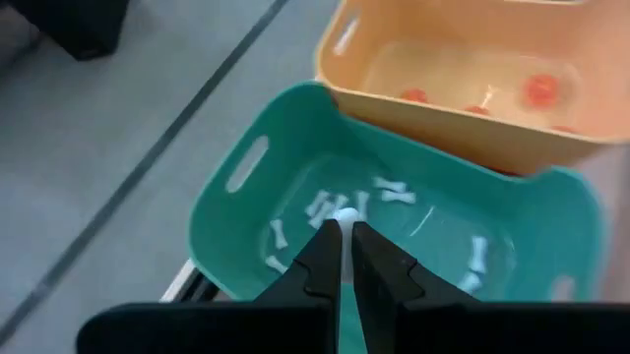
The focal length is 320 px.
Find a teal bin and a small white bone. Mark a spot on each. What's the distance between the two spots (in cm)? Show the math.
Teal bin: at (307, 150), depth ≈ 27.3 cm
Small white bone: at (277, 222), depth ≈ 26.2 cm
Gap in the image plane ≈ 6.5 cm
Depth gap = 27.3 − 26.2 = 1.1 cm
Total distance = √(gap in the image plane² + depth gap²) = √(6.5² + 1.1²) = 6.6 cm
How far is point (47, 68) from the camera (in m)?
1.938
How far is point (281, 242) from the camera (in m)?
0.254
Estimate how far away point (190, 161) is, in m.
1.371
